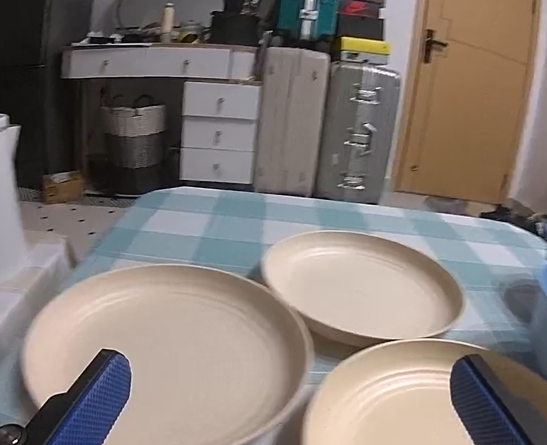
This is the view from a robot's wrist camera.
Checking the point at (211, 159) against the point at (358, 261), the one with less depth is the point at (358, 261).
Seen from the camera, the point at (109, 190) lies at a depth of 7.3ft.
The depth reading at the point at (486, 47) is 7.7ft.
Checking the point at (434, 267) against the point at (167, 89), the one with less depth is the point at (434, 267).
